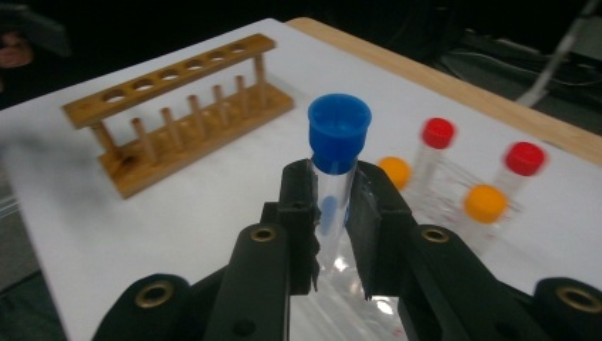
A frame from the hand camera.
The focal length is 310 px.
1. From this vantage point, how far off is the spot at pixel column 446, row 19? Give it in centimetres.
I'd estimate 149.9 centimetres.
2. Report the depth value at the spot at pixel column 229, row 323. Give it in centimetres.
4.5 centimetres, roughly.
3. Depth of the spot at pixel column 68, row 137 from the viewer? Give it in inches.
Approximately 15.3 inches.
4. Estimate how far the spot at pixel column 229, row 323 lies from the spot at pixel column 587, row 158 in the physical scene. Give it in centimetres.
Approximately 50.5 centimetres.
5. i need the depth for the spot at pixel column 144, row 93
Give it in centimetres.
Roughly 30.6 centimetres.
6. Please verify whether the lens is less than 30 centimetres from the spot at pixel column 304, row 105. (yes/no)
No
